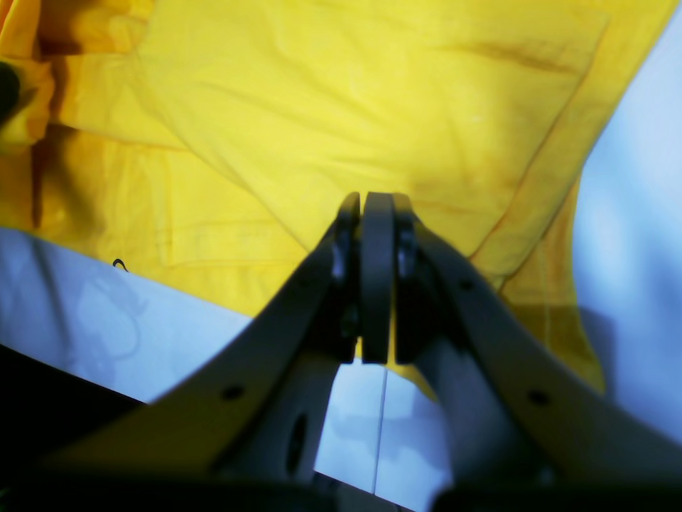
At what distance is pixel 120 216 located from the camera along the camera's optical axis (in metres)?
0.288

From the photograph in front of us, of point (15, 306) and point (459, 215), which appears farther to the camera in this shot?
point (15, 306)

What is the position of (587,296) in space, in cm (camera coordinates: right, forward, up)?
(10.6, 15.6, -1.7)

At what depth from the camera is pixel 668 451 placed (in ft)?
0.149

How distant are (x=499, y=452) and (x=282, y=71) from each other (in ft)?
0.678

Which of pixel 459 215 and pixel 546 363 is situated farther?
pixel 459 215

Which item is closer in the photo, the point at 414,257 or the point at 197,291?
the point at 414,257

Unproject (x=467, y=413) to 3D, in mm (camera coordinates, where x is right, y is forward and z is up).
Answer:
(23, 70, -29)

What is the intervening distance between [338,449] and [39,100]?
29.7cm

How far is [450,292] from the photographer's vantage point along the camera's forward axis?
3.11 inches

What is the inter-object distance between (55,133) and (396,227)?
316 mm

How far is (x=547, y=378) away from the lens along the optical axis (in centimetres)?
5.9

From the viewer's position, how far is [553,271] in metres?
0.161

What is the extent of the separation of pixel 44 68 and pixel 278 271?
0.216 metres

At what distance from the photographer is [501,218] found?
6.67 inches

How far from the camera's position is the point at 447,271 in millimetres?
85

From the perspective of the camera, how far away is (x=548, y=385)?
0.057m

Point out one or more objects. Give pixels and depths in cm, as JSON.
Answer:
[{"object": "T-shirt", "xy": [354, 99], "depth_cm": 19.5}]
